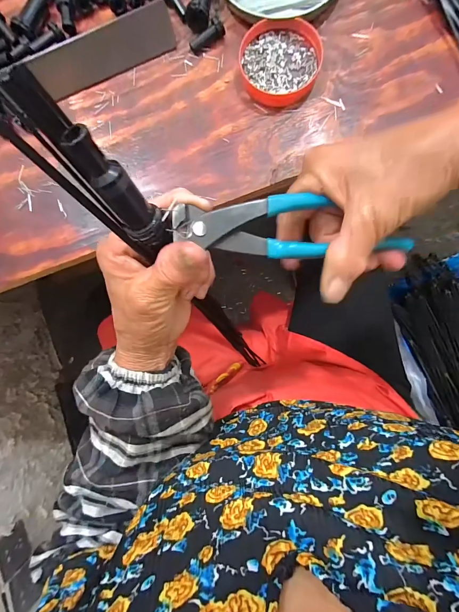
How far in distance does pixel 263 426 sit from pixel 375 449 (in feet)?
0.365

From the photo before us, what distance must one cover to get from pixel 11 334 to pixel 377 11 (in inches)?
43.94

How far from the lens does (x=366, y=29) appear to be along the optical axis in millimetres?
311

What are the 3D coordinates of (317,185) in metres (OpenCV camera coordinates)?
(0.057, -0.077, 0.196)

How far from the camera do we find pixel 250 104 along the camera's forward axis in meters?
0.312

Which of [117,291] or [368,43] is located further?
[368,43]

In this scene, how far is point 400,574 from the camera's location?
0.132m

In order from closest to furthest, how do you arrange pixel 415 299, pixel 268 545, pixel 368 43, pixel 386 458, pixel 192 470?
pixel 268 545
pixel 386 458
pixel 192 470
pixel 368 43
pixel 415 299

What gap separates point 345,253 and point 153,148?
0.771 ft

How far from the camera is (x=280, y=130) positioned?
0.307m

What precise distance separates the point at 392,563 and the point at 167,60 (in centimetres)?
43.9

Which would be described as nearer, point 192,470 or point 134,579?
point 134,579

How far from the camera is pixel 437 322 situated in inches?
33.99

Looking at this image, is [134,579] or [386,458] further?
[386,458]

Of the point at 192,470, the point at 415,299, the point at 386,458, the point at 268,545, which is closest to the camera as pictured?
the point at 268,545

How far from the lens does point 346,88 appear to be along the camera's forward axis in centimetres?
30.8

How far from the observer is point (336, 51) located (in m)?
0.311

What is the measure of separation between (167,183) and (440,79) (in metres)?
0.290

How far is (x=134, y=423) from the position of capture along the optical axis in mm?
232

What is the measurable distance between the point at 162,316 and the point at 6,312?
1.005 m

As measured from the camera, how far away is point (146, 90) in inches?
12.70

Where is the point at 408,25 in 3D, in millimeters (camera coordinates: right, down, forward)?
(182, -285, 309)

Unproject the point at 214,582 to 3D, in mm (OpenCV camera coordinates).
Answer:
(-7, 137, 150)
